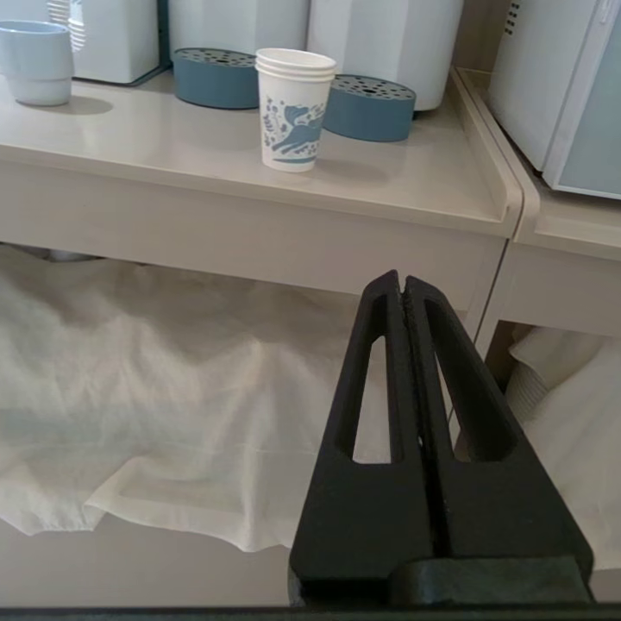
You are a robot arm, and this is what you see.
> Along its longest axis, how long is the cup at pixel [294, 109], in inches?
It's 4.5 in long.
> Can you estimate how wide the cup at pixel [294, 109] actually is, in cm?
I'd put it at 5.9 cm.
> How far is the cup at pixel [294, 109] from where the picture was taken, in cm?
50.9 cm.
